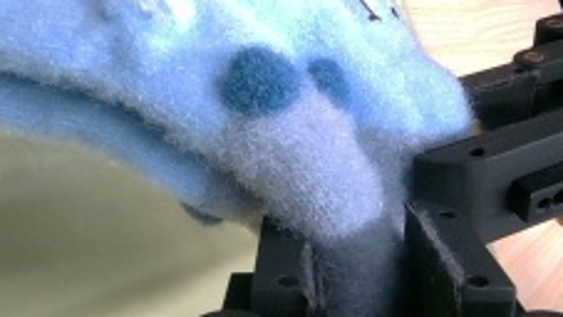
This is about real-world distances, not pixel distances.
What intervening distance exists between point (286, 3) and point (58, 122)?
0.142ft

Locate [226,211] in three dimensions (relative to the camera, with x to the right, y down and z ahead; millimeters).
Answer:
(-9, 9, 90)

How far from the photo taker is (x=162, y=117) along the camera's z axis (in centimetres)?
8.3

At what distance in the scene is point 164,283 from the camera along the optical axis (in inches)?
7.15

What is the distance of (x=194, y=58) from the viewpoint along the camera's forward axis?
0.09m

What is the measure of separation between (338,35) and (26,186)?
11.1 cm

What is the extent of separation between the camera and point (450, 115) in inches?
4.03

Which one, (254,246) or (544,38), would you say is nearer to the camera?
(544,38)

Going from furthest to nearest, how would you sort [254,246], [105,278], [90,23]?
[254,246] > [105,278] > [90,23]

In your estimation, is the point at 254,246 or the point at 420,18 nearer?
the point at 254,246

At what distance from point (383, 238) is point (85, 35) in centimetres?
5.6

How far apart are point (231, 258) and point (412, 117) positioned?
0.392 ft

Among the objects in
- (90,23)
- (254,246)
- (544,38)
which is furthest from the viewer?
(254,246)

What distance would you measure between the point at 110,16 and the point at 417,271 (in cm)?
6.1

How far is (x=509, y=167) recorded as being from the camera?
0.346 ft

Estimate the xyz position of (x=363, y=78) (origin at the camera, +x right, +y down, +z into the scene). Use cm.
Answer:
(1.5, -1.5, 10.1)

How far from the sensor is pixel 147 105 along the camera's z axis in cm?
8.2

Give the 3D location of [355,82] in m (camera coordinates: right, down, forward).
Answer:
(0.014, -0.014, 0.101)

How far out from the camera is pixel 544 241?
38.8 cm

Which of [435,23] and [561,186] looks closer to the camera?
[561,186]

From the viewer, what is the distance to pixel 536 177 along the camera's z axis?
10.8 cm

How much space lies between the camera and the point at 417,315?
0.280 feet

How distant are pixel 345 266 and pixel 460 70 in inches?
12.95
